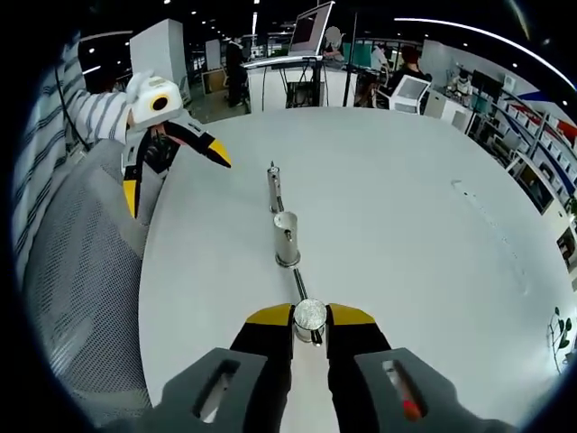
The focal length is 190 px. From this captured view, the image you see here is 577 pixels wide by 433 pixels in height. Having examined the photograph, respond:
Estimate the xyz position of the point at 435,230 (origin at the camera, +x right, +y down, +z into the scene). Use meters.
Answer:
(0.199, 0.014, 0.230)

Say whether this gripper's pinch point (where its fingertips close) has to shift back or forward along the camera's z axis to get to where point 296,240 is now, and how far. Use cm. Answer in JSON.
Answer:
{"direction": "forward", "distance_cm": 4.2}

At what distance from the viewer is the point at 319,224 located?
235 mm

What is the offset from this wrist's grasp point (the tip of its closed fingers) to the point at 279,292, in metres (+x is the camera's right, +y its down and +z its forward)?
(-0.025, 0.009, 0.053)

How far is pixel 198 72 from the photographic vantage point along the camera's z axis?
305.9 cm

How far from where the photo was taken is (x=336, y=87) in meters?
1.591

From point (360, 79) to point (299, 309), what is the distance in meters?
2.488

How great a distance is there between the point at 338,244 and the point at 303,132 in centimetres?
30.4

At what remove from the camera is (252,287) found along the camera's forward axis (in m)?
0.181

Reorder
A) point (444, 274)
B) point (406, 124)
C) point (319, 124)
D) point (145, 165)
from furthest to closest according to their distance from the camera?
point (406, 124), point (319, 124), point (145, 165), point (444, 274)

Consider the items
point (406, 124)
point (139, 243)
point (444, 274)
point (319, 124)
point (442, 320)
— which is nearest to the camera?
point (442, 320)

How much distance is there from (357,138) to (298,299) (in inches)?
14.63

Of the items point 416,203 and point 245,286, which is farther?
point 416,203

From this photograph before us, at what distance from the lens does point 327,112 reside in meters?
0.517

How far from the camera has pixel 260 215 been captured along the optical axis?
24.3 centimetres

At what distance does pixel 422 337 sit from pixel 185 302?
252mm

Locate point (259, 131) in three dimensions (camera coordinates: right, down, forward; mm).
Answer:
(-99, -215, 416)

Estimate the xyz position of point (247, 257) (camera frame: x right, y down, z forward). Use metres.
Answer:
(-0.059, 0.041, 0.204)

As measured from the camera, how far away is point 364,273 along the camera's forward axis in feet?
0.630

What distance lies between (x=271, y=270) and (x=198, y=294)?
0.085 meters

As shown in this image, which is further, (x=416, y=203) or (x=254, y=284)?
(x=416, y=203)

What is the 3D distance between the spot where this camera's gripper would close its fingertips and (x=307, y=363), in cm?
6.4

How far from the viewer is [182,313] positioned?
155mm

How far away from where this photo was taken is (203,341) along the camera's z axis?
14.0cm

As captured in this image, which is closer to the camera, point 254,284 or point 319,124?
point 254,284

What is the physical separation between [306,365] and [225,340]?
77 mm

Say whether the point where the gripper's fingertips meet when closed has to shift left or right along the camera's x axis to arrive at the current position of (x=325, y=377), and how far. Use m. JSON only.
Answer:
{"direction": "right", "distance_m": 0.018}
